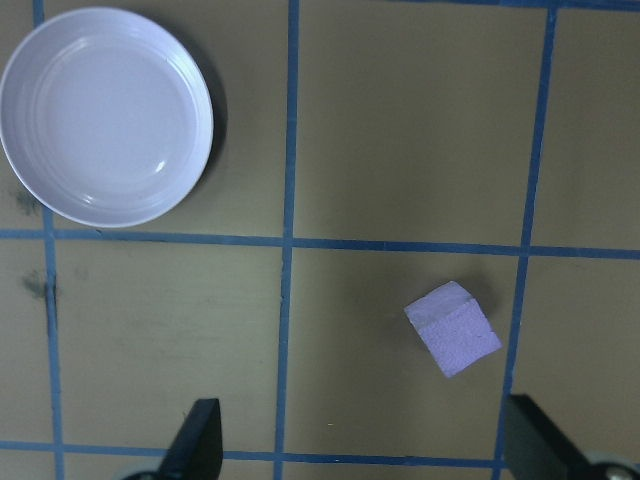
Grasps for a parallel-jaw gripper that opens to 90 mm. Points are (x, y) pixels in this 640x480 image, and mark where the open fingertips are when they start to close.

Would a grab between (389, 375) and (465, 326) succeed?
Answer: No

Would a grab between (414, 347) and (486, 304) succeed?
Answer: Yes

